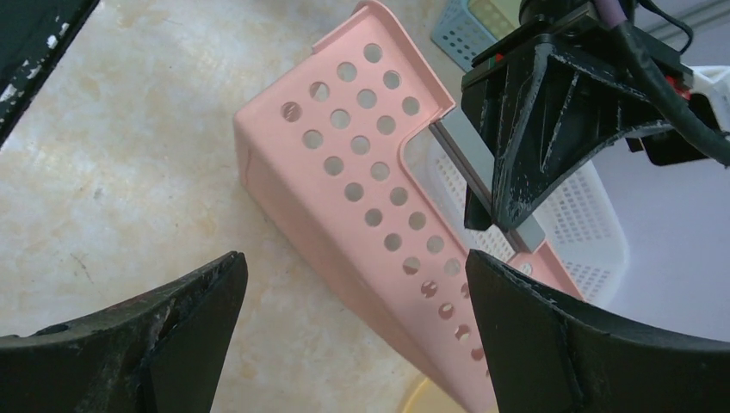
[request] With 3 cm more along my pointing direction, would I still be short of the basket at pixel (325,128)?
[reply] Yes
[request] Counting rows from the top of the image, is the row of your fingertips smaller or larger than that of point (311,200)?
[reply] Larger
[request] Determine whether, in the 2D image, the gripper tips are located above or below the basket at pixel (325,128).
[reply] Below
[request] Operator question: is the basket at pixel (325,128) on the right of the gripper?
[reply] No
